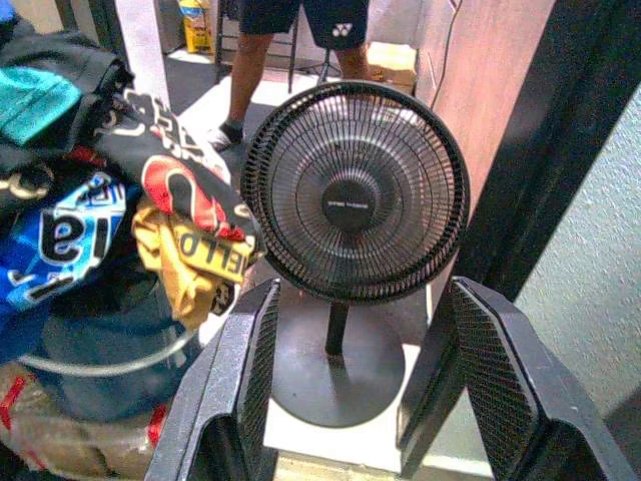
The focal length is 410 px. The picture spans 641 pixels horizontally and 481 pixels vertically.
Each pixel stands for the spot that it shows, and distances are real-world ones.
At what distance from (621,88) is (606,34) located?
3.9 centimetres

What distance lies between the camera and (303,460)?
0.771 meters

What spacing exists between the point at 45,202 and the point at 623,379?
1.964 ft

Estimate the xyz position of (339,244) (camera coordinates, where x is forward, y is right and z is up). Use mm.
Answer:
(622, 33, -10)

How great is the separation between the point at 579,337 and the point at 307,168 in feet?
1.295

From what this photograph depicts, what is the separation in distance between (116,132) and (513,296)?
1.333 feet

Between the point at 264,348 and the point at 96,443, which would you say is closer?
the point at 264,348

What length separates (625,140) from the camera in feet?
0.950

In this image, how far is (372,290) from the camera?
0.633 metres

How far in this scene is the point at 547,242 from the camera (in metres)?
0.362

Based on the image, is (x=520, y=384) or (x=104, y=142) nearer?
(x=520, y=384)

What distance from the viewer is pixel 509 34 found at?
2.180 feet

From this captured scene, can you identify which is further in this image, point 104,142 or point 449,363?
point 449,363

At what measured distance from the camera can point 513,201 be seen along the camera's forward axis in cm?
39.3

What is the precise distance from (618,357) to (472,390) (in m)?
0.449

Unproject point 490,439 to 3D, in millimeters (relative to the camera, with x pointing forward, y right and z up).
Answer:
(86, 37, -43)

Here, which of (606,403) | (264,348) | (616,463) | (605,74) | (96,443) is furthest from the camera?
(96,443)

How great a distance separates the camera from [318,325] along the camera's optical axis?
953 mm

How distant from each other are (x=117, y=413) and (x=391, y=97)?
57.3 centimetres

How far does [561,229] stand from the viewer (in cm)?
34.8

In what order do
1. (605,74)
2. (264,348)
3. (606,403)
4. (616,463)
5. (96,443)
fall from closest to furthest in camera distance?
(616,463) < (264,348) < (605,74) < (606,403) < (96,443)

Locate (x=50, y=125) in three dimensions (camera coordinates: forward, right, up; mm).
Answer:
(285, -190, 80)

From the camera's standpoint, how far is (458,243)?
0.558 metres
